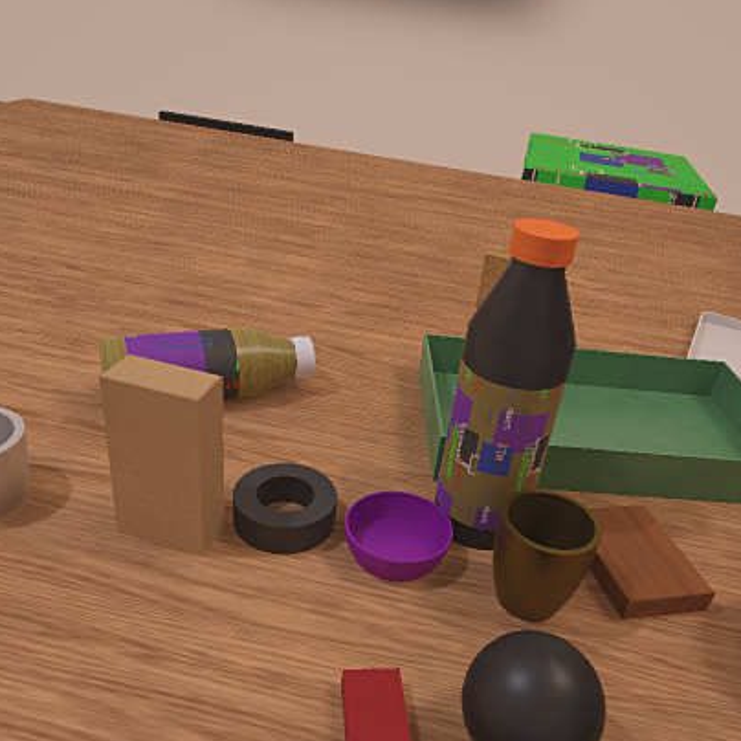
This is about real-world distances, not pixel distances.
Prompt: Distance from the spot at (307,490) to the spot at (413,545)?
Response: roughly 2.7 inches

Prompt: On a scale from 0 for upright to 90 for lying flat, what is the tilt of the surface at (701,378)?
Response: roughly 0 deg

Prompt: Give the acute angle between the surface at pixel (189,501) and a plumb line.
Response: roughly 0 deg

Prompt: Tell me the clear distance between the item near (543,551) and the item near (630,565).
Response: roughly 0.9 inches

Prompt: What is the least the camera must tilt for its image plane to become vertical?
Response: roughly 28 deg

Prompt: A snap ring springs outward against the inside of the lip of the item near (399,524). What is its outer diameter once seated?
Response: roughly 2.2 inches

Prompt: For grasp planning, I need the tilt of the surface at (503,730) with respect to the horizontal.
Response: roughly 70 deg

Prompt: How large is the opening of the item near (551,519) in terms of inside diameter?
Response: roughly 1.7 inches

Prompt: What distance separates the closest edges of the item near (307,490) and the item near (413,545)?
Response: roughly 0.3 inches

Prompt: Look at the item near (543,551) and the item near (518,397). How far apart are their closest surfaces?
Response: roughly 0.5 inches

